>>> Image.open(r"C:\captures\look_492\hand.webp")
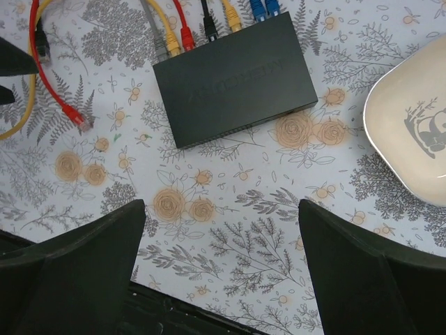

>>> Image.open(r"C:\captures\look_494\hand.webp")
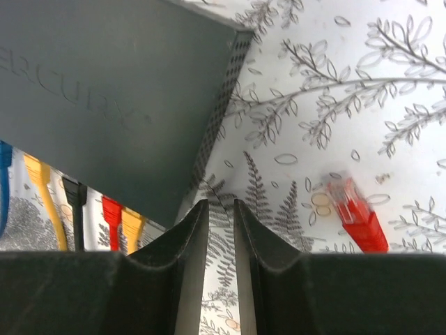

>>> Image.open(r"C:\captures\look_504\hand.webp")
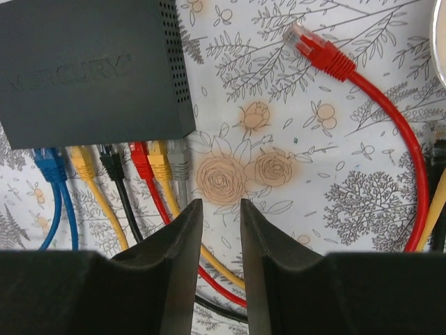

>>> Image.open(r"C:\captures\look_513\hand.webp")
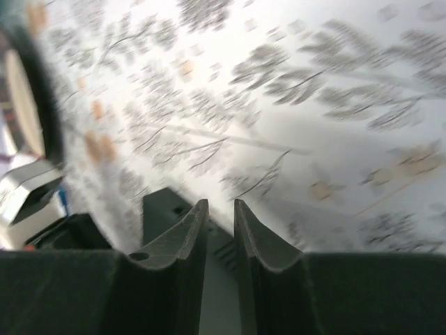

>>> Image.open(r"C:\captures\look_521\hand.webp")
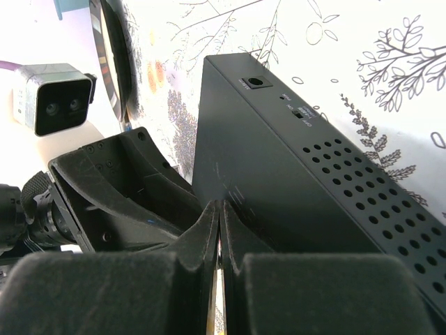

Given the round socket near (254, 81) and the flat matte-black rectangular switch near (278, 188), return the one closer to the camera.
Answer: The flat matte-black rectangular switch
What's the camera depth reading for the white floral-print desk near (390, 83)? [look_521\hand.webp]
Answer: 0.081 metres
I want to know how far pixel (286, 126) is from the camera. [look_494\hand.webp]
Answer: 0.124 metres
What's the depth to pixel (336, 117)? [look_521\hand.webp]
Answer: 0.102 metres
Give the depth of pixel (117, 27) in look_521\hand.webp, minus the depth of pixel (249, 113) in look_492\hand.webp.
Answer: 0.114 metres
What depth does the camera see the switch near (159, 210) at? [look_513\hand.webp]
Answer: 0.193 metres
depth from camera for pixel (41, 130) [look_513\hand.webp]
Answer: 0.355 metres
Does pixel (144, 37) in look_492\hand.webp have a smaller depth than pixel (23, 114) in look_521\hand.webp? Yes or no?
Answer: No
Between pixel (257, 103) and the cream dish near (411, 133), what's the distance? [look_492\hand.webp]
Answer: 0.165 metres
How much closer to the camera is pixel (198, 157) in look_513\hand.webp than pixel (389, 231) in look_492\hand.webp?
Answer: 0.108 metres
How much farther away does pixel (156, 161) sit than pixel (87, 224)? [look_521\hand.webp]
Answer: 0.040 metres
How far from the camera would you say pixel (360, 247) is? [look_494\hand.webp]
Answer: 0.133 metres
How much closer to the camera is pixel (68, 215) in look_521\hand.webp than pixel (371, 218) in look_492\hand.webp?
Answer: 0.104 metres
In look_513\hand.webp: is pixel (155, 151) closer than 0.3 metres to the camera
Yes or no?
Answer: Yes
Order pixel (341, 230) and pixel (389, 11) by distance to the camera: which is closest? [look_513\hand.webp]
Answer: Pixel (389, 11)
